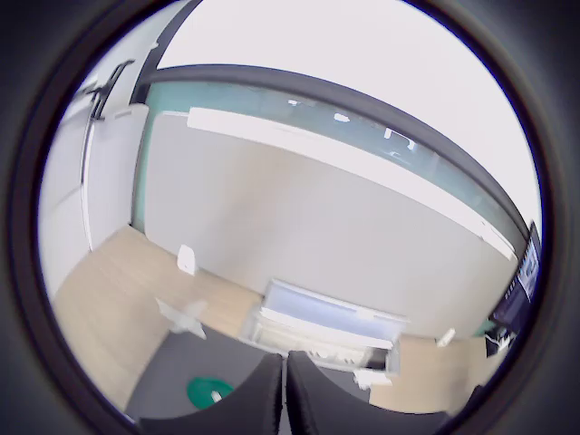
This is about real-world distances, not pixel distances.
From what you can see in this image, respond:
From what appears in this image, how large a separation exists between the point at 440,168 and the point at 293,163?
0.264m

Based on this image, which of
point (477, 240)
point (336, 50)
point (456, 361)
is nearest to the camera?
point (336, 50)

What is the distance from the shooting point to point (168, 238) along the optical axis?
50.9 cm

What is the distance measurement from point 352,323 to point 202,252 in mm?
339

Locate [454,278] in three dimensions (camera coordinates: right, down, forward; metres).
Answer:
(0.332, 0.111, 0.401)

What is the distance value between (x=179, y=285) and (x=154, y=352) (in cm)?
19.4

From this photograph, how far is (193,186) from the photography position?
1.424 ft

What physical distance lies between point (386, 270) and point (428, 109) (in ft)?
0.971

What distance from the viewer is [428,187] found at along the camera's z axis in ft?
1.131

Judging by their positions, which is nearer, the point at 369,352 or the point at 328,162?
the point at 328,162

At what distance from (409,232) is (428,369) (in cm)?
36.6

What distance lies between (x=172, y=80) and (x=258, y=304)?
495 mm

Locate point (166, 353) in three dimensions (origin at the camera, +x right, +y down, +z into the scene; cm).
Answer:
(-21.4, 22.0, 31.5)

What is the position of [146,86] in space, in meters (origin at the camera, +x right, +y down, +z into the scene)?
(-0.367, -0.348, 0.406)

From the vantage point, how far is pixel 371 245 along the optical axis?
411 millimetres

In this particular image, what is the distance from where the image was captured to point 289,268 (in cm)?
46.7

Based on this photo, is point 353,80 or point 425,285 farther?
point 425,285

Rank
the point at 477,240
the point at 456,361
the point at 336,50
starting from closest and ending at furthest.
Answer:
the point at 336,50, the point at 477,240, the point at 456,361

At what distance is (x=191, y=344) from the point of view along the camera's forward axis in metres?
0.359

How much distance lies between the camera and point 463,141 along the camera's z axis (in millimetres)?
287

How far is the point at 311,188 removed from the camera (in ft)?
1.281

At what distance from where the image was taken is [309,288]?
47.9 cm
